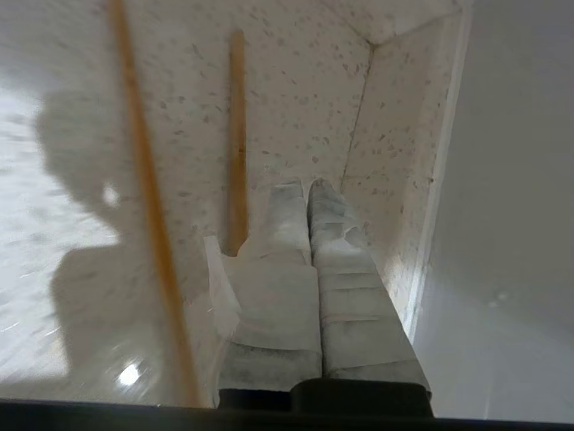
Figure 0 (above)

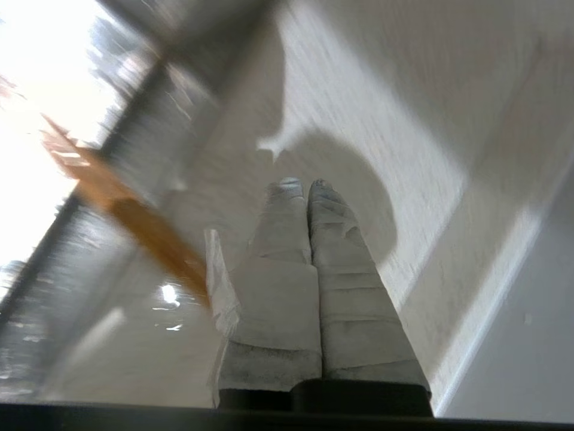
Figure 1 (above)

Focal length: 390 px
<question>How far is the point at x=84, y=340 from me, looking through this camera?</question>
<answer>175 millimetres</answer>
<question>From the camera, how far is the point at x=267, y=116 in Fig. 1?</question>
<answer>191 millimetres</answer>
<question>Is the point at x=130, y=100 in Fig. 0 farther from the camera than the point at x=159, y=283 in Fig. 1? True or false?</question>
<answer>false</answer>
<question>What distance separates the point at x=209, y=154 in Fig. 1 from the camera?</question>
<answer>185 millimetres</answer>
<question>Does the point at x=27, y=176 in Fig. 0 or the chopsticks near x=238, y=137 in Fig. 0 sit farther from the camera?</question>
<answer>the chopsticks near x=238, y=137 in Fig. 0</answer>
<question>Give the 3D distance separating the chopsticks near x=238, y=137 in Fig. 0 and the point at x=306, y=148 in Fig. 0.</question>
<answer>40 millimetres</answer>
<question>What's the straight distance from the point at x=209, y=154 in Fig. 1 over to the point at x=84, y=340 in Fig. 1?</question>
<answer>105 millimetres</answer>
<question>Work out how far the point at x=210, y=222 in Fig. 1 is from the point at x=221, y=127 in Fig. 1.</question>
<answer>47 millimetres</answer>
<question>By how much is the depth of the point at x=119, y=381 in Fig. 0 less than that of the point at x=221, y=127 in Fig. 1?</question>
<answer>50 millimetres</answer>
